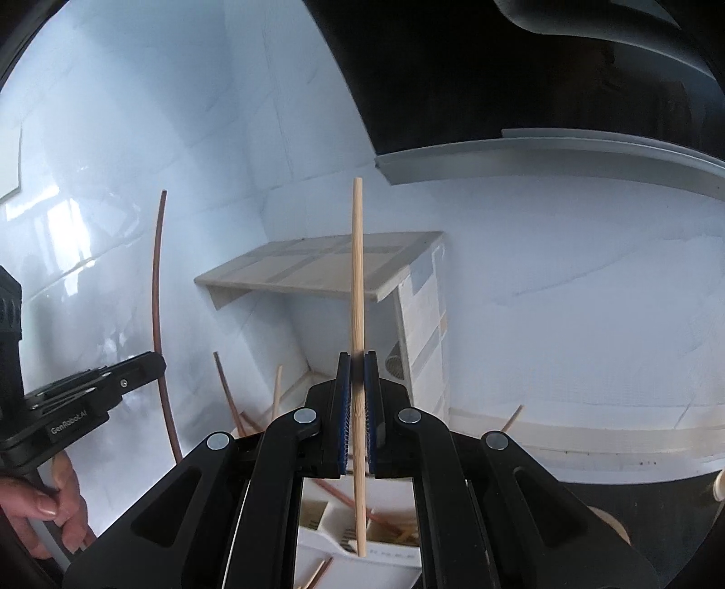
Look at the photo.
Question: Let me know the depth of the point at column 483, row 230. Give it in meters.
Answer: About 0.249 meters

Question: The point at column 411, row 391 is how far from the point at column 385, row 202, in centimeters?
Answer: About 20.1 centimeters

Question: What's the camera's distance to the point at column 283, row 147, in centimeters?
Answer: About 33.2 centimeters

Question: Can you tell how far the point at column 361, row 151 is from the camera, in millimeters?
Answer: About 279 millimeters

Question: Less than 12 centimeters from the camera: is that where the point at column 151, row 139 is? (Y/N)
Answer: N

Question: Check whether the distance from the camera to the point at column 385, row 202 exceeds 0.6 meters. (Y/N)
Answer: N

